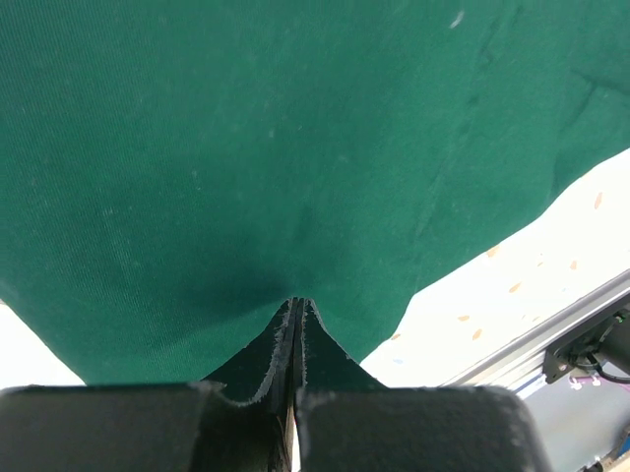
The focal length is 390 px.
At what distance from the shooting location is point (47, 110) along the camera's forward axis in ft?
0.358

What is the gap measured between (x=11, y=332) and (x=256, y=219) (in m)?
0.136

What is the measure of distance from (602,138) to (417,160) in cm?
20.6

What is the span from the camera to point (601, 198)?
35.4cm

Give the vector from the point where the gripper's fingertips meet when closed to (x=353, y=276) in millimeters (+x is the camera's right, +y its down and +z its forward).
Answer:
(24, -6, 37)

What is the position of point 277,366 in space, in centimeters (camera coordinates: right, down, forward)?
(-1.0, 2.8, 8.4)

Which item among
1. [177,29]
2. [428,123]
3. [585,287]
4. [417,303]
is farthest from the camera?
[585,287]

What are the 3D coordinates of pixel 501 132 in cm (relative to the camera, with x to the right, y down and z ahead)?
(9.5, -5.6, 20.0)

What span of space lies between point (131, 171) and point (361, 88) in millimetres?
89

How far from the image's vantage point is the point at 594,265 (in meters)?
0.409

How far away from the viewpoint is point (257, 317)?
17.5cm

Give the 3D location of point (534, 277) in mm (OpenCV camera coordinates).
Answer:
(205, 37, 367)

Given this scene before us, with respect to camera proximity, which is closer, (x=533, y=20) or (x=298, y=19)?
(x=298, y=19)

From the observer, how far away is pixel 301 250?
16.9 cm

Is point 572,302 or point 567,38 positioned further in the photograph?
point 572,302

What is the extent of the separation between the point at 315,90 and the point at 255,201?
4.7 centimetres

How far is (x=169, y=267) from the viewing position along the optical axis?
0.479 feet

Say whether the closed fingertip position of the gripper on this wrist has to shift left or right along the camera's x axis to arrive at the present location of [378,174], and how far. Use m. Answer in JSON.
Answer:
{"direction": "right", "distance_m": 0.033}

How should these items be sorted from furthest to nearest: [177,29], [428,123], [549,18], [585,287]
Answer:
[585,287] → [549,18] → [428,123] → [177,29]

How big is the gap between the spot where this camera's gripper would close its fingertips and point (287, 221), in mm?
34

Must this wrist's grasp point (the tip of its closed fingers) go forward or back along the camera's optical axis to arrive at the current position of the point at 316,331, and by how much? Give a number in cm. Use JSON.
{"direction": "back", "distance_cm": 4.2}

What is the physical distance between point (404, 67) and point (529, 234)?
9.42 inches

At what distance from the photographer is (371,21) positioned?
13.8 cm

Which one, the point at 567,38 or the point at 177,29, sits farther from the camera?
the point at 567,38

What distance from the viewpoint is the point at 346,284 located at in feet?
0.610

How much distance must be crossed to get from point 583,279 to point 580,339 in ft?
0.300

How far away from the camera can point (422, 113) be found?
166mm
